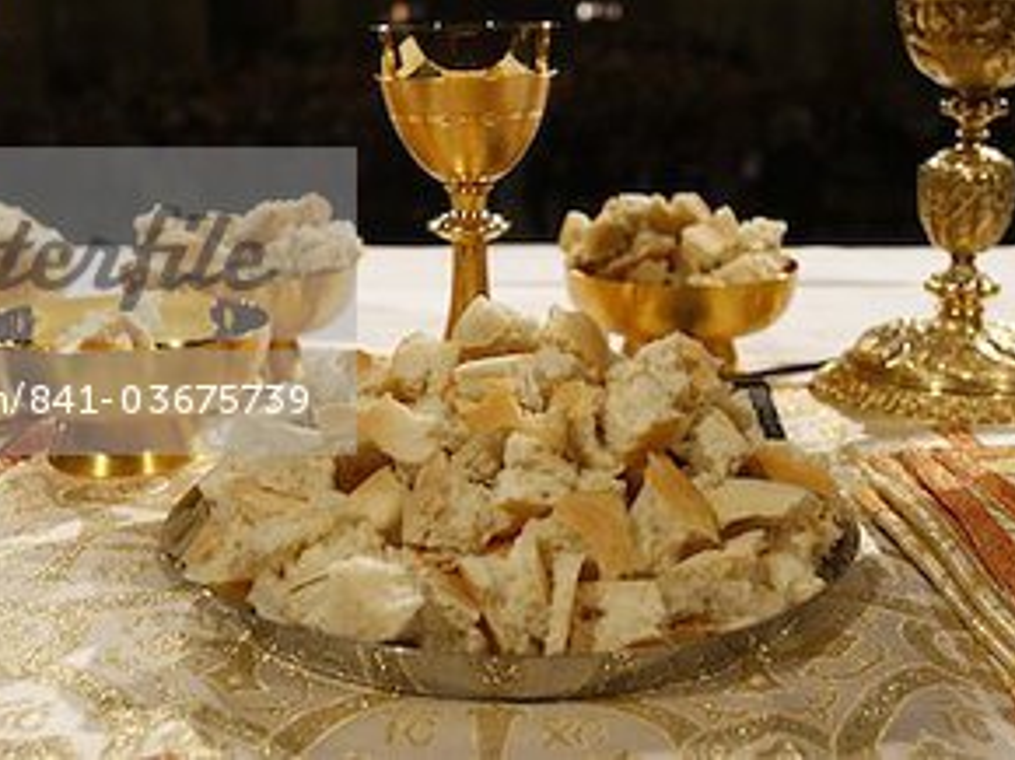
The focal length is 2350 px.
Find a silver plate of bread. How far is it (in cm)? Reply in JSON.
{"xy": [519, 520], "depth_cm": 90.1}
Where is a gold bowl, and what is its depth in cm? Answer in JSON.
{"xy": [127, 380], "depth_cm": 108.5}
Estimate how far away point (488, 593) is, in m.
0.873
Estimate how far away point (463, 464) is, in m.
0.921
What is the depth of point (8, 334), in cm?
113.1
